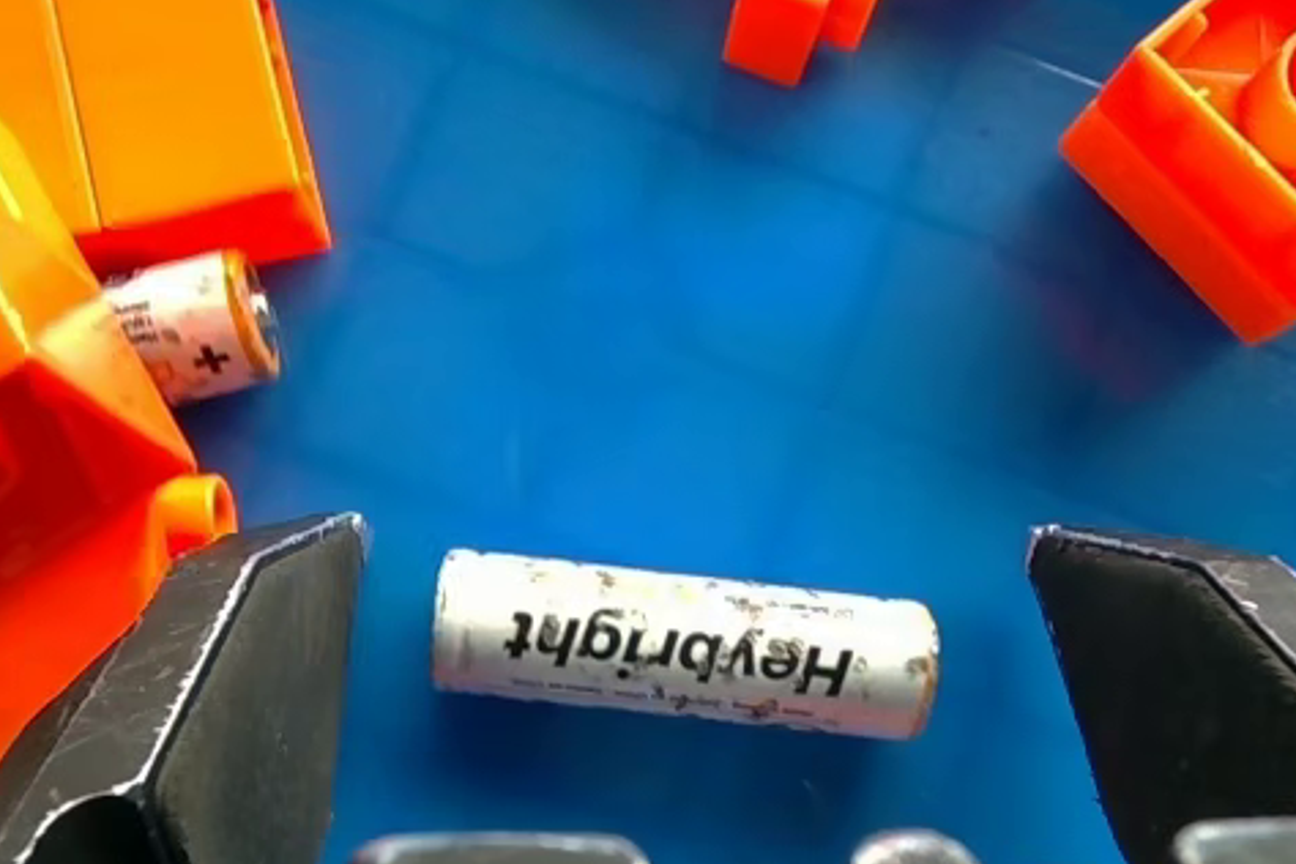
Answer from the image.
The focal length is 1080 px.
(1) The studded orange plastic block at x=15, y=641 doesn't move. Which way, right or left, does the battery need to travel in the image to reach it?
[A] left
[B] right
Solution: A
(2) Getting the battery to the large orange block at x=179, y=66 means moving it which way on screen, right or left?
[A] left
[B] right
Solution: A
(3) To get to the large orange block at x=179, y=66, what vertical direction in the photo does the battery need to move in?
[A] up
[B] down
Solution: A
(4) Relative to the studded orange plastic block at x=15, y=641, is the large orange block at x=179, y=66 up or down in the image?
[A] down
[B] up
Solution: B
